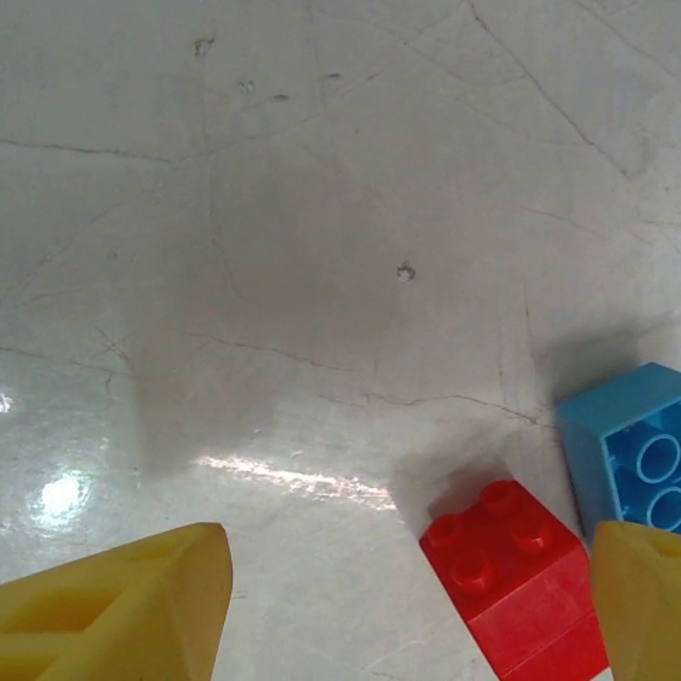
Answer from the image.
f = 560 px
<question>Counting pixel columns from the left edge, does the blue brick located at <650, 454> sit in a higher-numbered column than the red brick located at <519, 583>?</question>
<answer>Yes.</answer>
<question>If a reach ended at the red brick located at <519, 583> instead of the blue brick located at <650, 454>, which way must the arm go to fix it, right or left?</question>
<answer>Right.</answer>
